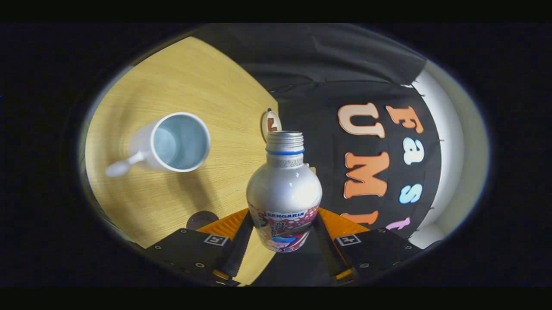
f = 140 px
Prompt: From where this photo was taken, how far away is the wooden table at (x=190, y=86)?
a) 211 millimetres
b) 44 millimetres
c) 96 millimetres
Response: a

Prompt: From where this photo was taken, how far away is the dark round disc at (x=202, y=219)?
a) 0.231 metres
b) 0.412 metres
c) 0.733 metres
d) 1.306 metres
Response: a

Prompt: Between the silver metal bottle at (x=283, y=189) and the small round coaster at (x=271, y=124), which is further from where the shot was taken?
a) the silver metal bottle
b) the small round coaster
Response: b

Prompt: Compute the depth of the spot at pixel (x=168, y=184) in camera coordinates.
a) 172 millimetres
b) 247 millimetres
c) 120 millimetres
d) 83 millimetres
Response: a

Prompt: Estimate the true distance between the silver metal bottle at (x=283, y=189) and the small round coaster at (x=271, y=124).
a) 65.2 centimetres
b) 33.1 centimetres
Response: a

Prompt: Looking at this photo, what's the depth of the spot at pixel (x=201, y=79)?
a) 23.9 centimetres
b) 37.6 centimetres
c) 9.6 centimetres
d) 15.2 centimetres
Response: a

